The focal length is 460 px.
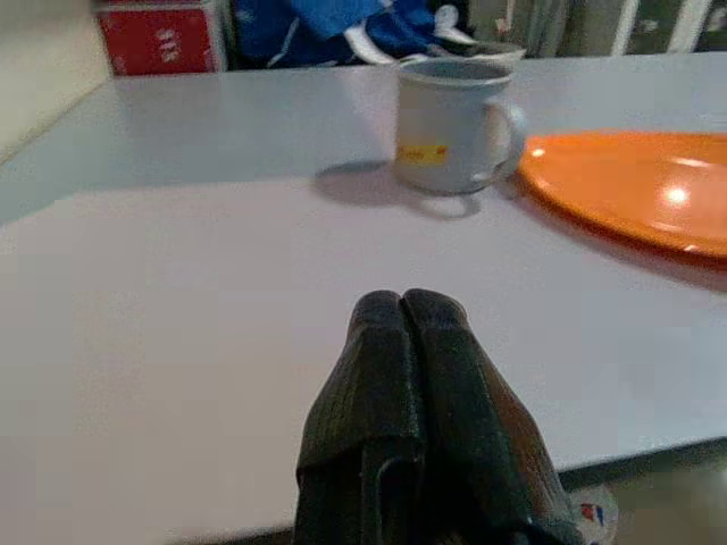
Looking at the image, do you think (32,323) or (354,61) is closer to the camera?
(32,323)

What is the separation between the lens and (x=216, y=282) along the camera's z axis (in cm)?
24.1

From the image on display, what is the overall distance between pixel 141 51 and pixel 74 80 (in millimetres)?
146

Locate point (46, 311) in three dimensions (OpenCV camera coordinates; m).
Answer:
(-0.154, 0.020, 0.221)

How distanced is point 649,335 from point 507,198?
5.60 inches

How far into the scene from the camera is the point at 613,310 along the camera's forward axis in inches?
8.71

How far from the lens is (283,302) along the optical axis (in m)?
0.227

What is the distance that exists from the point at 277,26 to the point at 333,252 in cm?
63.4

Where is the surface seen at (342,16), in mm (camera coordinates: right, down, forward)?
(-38, -416, 750)

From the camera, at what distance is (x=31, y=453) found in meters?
0.158

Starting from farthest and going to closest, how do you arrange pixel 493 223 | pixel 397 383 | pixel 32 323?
pixel 493 223
pixel 32 323
pixel 397 383

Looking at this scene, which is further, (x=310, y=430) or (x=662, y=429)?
(x=662, y=429)

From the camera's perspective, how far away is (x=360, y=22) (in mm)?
765

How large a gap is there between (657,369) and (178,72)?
71.9 cm

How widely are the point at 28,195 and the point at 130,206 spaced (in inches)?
3.22

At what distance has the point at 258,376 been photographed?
18.8 cm

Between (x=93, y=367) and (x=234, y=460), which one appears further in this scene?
(x=93, y=367)

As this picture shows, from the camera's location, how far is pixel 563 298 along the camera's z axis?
0.230m

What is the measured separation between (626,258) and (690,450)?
12.2cm

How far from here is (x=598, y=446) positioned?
6.36 inches

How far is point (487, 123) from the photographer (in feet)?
0.978

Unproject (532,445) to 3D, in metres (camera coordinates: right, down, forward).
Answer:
(0.022, 0.023, 0.060)

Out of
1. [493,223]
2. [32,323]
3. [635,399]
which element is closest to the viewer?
[635,399]
